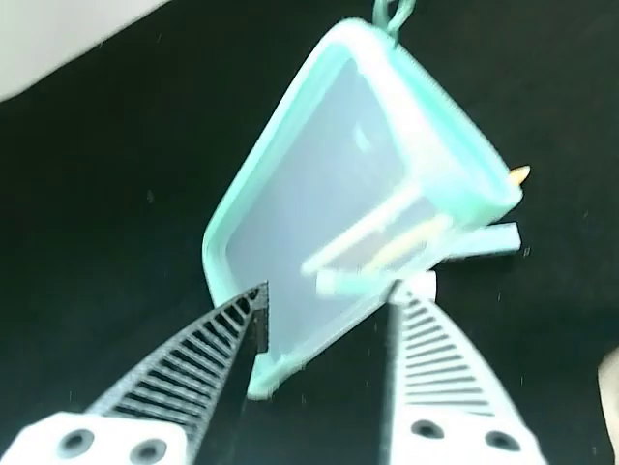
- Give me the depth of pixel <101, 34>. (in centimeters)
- 39.1 centimeters
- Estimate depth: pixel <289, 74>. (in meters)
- 0.359 meters
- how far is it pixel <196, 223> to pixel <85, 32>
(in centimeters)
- 21.2 centimeters
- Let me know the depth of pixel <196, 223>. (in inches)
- 13.1 inches
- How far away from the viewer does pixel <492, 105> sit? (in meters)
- 0.333 meters
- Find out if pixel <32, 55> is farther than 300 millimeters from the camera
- yes
